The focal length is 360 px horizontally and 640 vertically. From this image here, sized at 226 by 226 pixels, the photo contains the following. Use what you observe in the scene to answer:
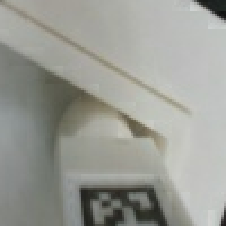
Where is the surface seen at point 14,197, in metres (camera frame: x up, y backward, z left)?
(-0.020, -0.148, 0.041)

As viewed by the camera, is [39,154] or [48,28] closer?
[48,28]

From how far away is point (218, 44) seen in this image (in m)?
0.126

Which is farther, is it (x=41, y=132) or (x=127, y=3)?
(x=41, y=132)

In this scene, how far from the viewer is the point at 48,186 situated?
0.493ft

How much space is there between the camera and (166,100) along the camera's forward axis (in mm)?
126

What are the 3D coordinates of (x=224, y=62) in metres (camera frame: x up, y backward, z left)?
(0.010, -0.127, -0.039)

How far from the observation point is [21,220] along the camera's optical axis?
0.493 feet

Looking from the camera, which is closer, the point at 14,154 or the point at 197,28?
the point at 197,28

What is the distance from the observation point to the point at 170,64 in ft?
0.407

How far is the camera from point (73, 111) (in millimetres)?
140

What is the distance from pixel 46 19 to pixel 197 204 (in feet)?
0.217

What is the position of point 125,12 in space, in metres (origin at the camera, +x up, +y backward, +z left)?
(0.019, -0.119, -0.004)

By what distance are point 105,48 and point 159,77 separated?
2.0 cm

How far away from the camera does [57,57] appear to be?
0.117 meters

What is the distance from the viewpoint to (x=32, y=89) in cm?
14.3

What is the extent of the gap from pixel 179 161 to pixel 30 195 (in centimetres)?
6.3

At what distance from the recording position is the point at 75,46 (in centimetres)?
11.8

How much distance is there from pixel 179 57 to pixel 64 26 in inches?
1.58

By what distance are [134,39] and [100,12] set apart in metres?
0.013
